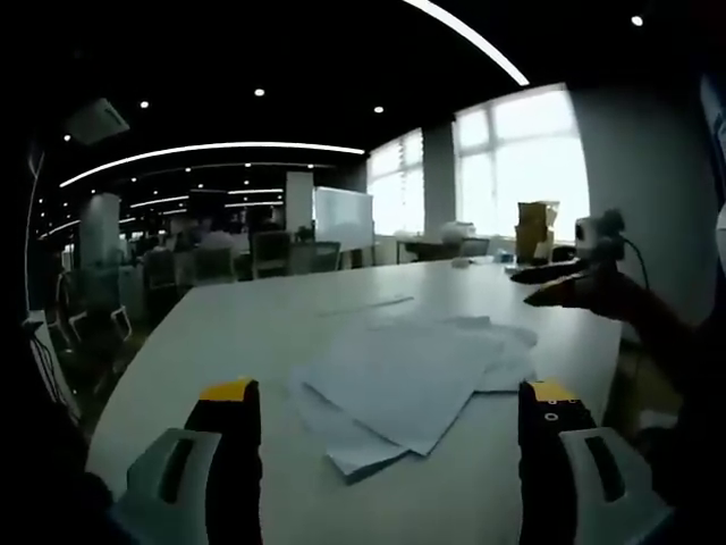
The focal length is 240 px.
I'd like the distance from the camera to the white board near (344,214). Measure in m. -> Maybe 2.275 meters.
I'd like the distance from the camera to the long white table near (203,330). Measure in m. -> Maybe 0.422 meters.
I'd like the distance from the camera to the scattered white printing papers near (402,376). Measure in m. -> Maybe 0.315 meters.
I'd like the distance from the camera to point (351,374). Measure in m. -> Maybe 0.321 meters.
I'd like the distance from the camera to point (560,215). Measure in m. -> Maybe 1.911 meters.
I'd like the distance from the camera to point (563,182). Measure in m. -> Maybe 1.813 meters.
